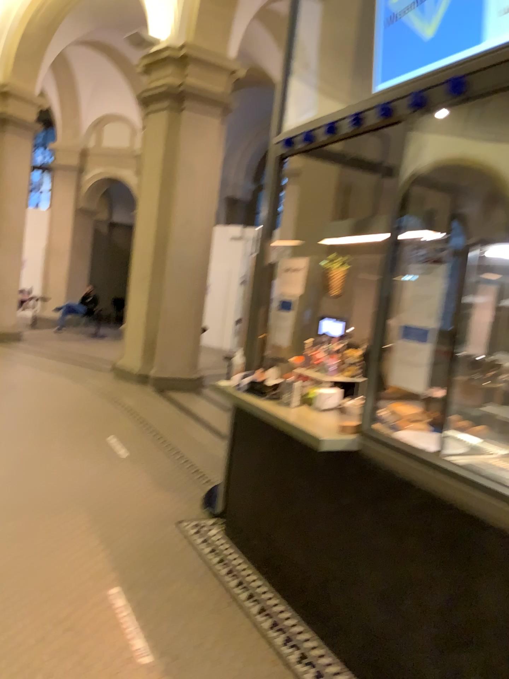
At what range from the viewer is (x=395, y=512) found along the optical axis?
2.24 m

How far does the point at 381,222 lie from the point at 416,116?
4.60 ft

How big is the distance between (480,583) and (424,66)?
97.2 inches

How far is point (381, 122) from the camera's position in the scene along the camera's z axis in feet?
8.20

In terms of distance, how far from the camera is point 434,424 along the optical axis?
3.07 m

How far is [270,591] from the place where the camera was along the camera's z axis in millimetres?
3006

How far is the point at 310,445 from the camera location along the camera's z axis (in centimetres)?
251

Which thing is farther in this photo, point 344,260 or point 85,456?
point 85,456

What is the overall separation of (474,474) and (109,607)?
1.82 m

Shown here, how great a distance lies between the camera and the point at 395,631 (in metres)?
2.18

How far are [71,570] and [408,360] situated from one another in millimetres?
2046

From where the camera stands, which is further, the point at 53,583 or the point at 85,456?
the point at 85,456

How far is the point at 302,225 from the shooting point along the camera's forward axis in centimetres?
452

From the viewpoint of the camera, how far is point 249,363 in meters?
3.68

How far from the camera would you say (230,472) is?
3.60m

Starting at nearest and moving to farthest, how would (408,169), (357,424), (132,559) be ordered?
(408,169) → (357,424) → (132,559)

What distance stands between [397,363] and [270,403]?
84cm

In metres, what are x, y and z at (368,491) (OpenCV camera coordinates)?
(0.49, 0.67, 2.39)

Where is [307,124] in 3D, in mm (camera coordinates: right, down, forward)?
(290, -1115, 3041)

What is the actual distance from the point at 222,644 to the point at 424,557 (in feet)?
3.48

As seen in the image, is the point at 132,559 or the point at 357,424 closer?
the point at 357,424

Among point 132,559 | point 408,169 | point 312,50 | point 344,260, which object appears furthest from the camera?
point 312,50

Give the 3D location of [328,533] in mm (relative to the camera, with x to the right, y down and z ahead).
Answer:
(345, 922, 2594)
